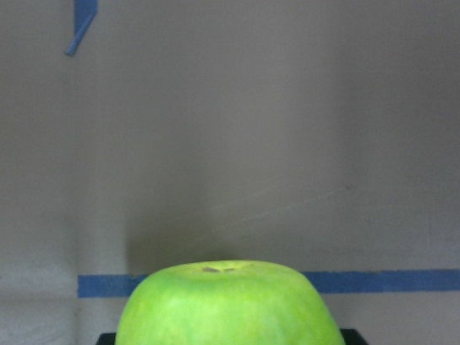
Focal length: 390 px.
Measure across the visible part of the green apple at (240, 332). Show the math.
Real size ≈ 7.4 cm
Opposite edges: (117, 332), (340, 332)
Apparent size = 340 - 117 = 223 px
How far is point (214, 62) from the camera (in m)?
0.169
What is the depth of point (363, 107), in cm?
17.2
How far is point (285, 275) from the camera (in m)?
0.146
